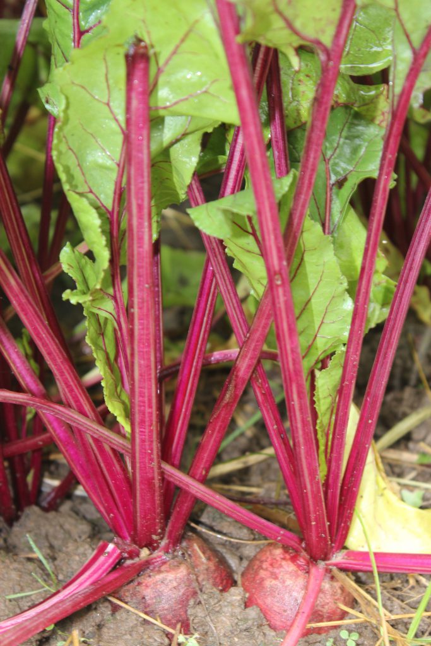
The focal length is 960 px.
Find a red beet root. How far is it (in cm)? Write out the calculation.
Position in the image: (178, 582)
Opposite edges: (132, 607), (221, 557)
Size in the image = √((221 - 132)² + (607 - 557)²) = 102 px
Actual size ≈ 5.4 cm
Distance = focal length × actual size / size in the image = 960 × 5.4 / 102 = 50.8 cm
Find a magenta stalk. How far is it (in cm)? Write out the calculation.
Position in the image: (141, 310)
Opposite edges: (134, 46), (149, 546)
Size in the image = √((149 - 134)² + (546 - 46)²) = 500 px
Actual size ≈ 23.7 cm
Distance = focal length × actual size / size in the image = 960 × 23.7 / 500 = 45.5 cm
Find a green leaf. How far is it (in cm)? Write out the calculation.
Position in the image: (305, 267)
Opposite edges: (226, 197), (346, 337)
Size in the image = √((346 - 226)² + (337 - 197)²) = 184 px
Actual size ≈ 9.3 cm
Distance = focal length × actual size / size in the image = 960 × 9.3 / 184 = 48.5 cm
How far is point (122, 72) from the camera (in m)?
0.445
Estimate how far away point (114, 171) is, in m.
0.470
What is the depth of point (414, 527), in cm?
52.9
